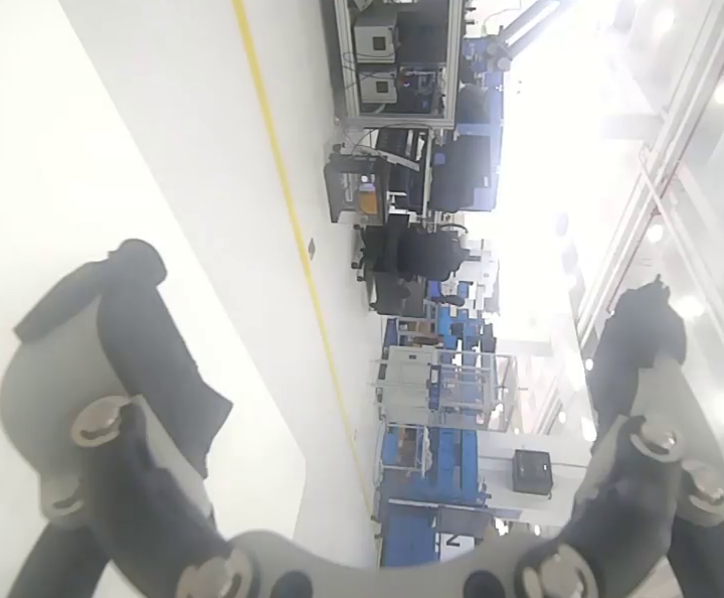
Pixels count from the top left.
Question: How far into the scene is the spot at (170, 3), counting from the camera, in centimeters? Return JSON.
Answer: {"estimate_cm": 140.2}

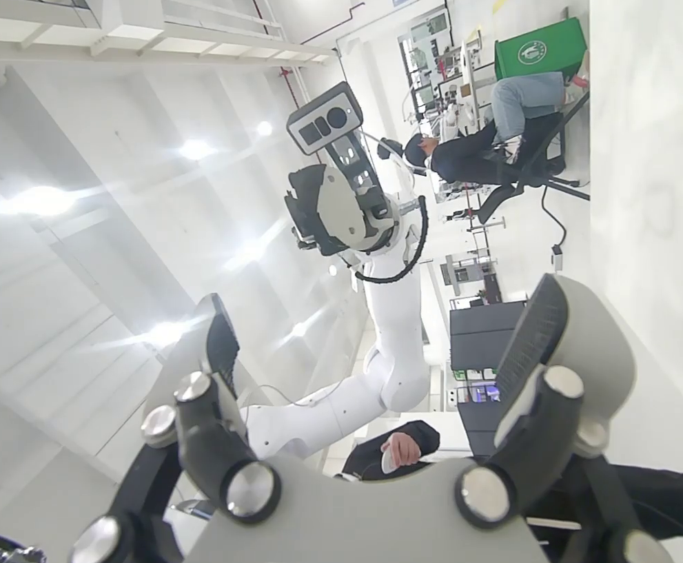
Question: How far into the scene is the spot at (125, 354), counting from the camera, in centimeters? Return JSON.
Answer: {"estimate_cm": 429.8}

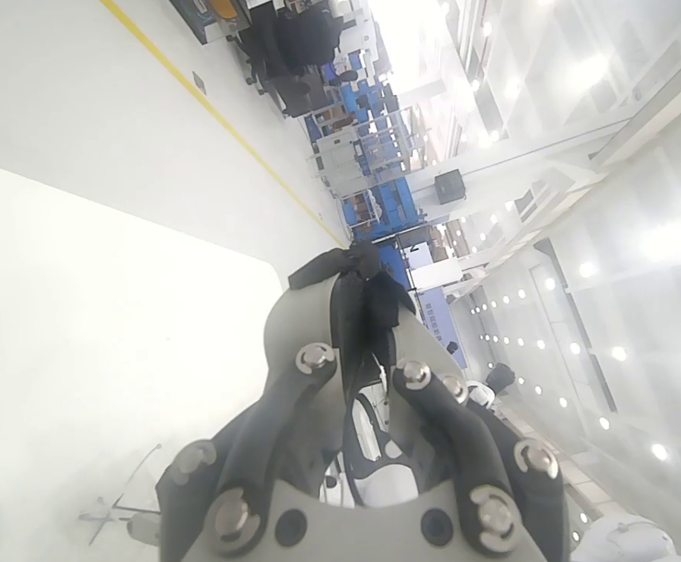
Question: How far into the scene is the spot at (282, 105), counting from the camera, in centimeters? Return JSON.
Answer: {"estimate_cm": 425.4}

